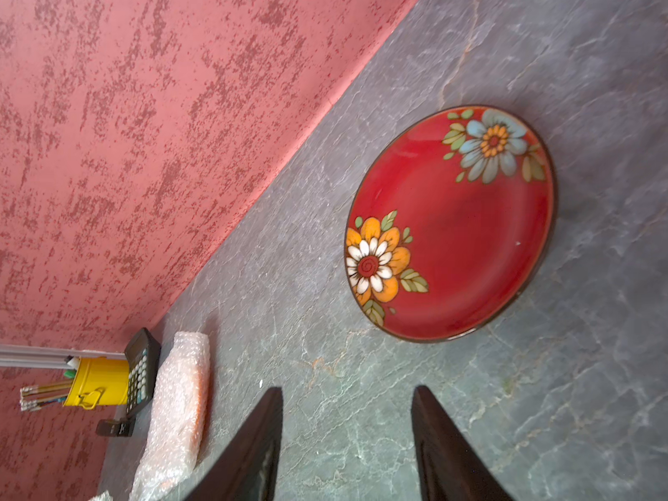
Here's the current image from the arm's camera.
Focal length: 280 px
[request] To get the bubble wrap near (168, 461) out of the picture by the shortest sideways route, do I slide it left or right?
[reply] left
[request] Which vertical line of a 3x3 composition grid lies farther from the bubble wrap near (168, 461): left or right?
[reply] right
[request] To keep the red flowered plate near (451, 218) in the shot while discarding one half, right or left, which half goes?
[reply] left
